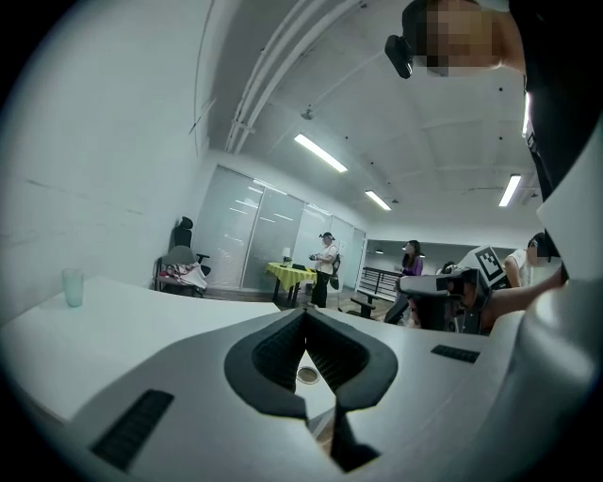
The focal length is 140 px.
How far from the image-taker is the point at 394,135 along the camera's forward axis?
82.85 inches

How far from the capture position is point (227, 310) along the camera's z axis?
52.7 cm

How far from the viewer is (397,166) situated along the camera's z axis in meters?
2.897

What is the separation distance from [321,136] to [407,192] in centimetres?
320.7

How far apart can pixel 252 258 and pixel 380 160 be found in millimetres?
3689

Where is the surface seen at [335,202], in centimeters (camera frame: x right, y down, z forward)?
(97.6, -109.8, 398.6)

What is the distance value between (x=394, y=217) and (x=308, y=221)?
3.252m

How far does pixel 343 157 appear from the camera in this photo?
2936 mm

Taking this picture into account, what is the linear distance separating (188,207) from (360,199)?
4.610 m

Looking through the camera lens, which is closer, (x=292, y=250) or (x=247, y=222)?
(x=247, y=222)

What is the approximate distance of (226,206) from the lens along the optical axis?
240.7 centimetres

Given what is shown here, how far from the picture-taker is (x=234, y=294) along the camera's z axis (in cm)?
238.3

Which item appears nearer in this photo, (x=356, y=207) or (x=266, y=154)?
(x=266, y=154)

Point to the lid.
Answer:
(307, 375)

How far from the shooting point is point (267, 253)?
2.914 m

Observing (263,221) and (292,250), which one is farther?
(292,250)

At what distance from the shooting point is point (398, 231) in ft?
14.033

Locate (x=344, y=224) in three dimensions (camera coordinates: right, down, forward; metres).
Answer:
(1.288, -0.493, 4.226)
